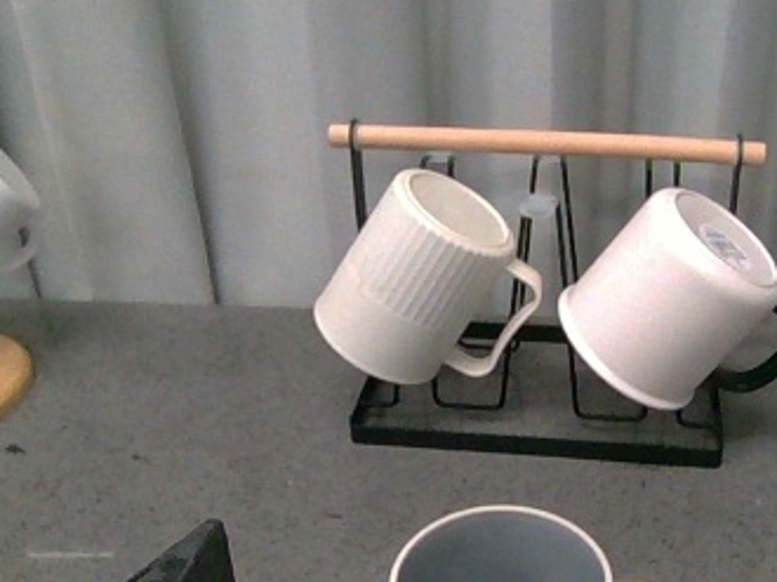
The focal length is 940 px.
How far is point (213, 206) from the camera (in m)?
0.697
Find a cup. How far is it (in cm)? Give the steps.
Location: (417, 274)
Edges: (377, 375), (490, 206)
Size in the image = √((490 - 377)² + (375 - 206)²) = 203 px
Actual size ≈ 11.4 cm
Distance from the camera = focal length · actual size / size in the image = 940 · 11.4 / 203 = 52.8 cm
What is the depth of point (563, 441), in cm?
55.7
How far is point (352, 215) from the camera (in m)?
0.600
